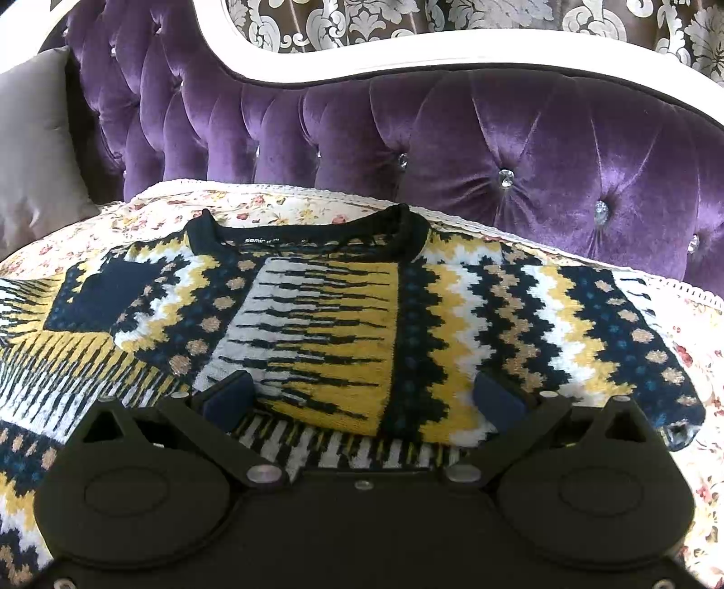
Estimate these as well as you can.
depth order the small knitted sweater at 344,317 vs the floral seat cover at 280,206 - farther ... the floral seat cover
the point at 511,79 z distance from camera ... 21 cm
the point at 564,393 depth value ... 12 cm
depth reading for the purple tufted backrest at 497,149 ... 24 cm
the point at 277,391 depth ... 13 cm
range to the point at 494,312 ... 16 cm
